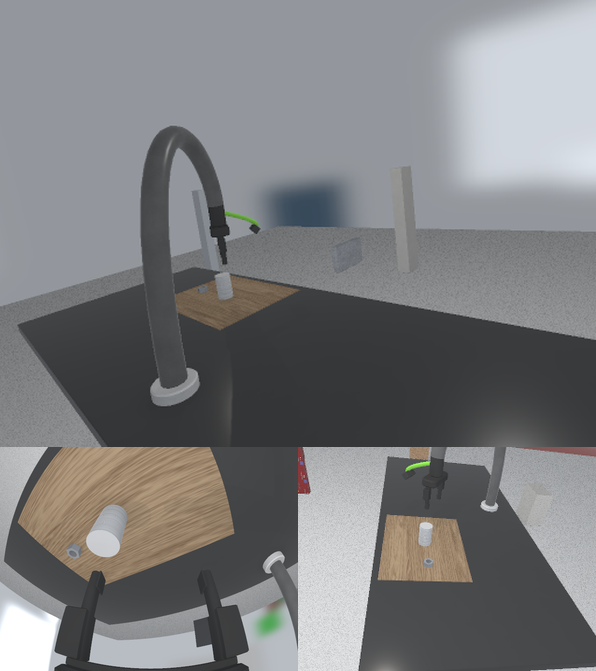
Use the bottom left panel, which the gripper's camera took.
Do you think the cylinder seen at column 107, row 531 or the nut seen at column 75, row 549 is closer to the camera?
the cylinder
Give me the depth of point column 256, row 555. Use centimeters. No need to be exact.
about 30 cm
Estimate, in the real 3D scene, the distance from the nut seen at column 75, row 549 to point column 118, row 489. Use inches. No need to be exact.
about 7 in
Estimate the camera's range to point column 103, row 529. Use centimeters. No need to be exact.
about 16 cm
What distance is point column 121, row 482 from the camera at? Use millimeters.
about 189 mm
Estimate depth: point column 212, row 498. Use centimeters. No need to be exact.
about 20 cm
